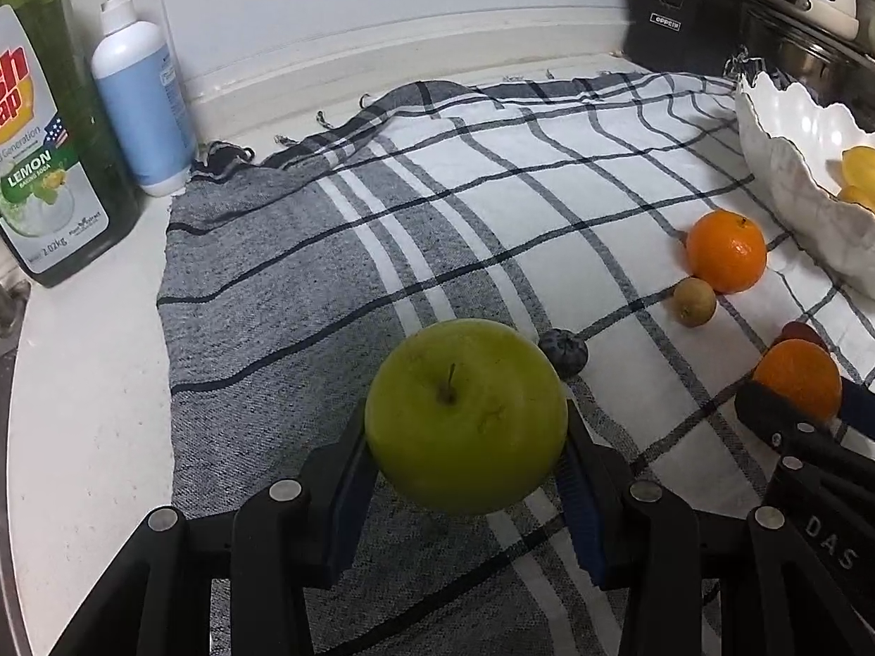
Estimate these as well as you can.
> Tell me which of the green apple and the white scalloped bowl is more distant from the lens.
The white scalloped bowl.
> Ignore everything else; how wide is the green apple?
4.4 cm.
